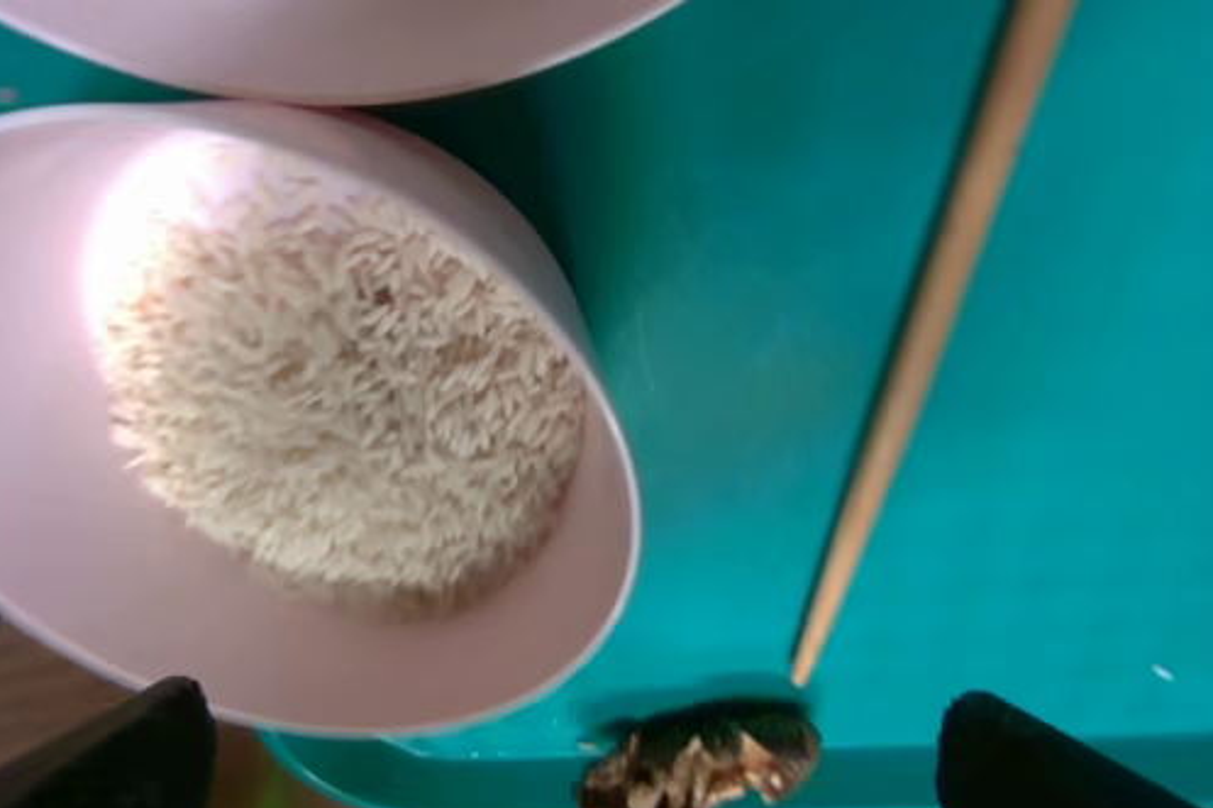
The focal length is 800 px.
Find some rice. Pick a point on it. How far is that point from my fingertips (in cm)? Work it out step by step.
Where the fingertips would meet: at (570, 722), depth ≈ 9.5 cm
Rice: at (345, 379), depth ≈ 14.3 cm
Ahead = object depth − fingertip depth = 14.3 − 9.5 = 4.8 cm
Right of the fingertips ≈ -4.1 cm
Down from the fingertips ≈ -4.5 cm
Total distance = √(ahead² + right² + down²) = √(4.8² + (-4.1)² + (-4.5)²) = 7.8 cm
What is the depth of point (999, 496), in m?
0.170
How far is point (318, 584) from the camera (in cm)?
16.7
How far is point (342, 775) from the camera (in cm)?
23.9
